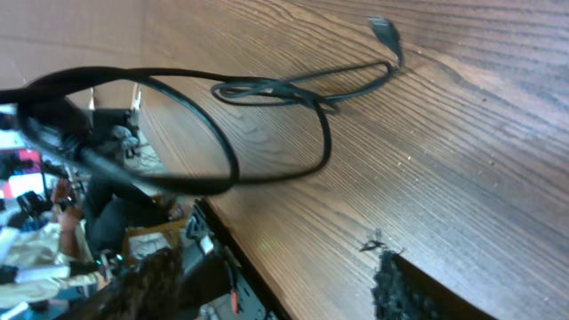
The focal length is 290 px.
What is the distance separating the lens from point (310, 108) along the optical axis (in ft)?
1.074

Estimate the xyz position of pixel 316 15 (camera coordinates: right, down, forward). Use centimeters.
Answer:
(3.7, -15.2, 30.5)

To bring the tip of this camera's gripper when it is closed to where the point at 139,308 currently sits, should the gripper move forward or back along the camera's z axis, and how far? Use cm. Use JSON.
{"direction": "back", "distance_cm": 2.8}

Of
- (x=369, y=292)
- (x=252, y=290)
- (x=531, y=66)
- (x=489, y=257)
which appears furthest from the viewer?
(x=252, y=290)

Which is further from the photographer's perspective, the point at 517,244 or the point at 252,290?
the point at 252,290

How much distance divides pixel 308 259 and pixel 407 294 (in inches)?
11.74

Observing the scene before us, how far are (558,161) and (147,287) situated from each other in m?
0.235

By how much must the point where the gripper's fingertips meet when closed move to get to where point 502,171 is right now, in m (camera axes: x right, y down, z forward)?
(0.155, -0.026, 0.105)

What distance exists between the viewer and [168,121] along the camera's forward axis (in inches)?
25.66

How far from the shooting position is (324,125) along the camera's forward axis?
1.033 ft

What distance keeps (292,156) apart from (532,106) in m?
0.233

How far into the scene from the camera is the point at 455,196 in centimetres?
22.5

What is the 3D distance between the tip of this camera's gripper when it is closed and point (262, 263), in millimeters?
364

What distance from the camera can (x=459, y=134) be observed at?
0.218 m

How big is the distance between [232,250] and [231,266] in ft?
0.092

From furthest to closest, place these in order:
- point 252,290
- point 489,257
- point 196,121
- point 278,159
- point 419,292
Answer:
point 196,121
point 252,290
point 278,159
point 489,257
point 419,292

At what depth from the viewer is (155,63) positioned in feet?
2.191

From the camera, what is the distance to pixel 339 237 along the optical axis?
0.319 meters

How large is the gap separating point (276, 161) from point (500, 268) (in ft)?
0.829

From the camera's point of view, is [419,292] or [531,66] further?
[531,66]

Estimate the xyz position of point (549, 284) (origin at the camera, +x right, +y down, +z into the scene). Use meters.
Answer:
(0.177, 0.083, 0.189)

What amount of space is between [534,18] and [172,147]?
2.055 feet

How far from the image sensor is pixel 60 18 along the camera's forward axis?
0.601 meters

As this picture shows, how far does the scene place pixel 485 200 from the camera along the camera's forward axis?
0.210m

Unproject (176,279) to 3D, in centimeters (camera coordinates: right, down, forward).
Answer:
(-3.3, 3.8, 9.0)

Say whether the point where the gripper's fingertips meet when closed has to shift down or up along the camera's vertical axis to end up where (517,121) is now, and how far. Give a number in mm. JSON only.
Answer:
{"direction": "up", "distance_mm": 60}

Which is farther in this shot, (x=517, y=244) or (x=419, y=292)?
(x=517, y=244)
